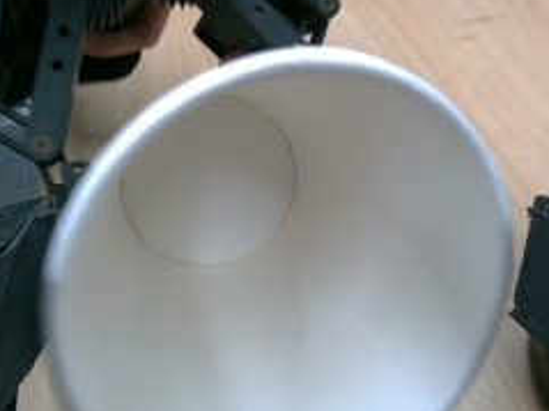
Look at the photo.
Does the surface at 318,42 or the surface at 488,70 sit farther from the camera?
the surface at 488,70

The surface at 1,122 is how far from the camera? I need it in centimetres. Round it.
14 cm

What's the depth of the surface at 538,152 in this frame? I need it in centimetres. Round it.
28 cm

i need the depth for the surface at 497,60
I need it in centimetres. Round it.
34 cm

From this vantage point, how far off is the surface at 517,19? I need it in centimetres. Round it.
37 cm

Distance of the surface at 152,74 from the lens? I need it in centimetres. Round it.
34 cm

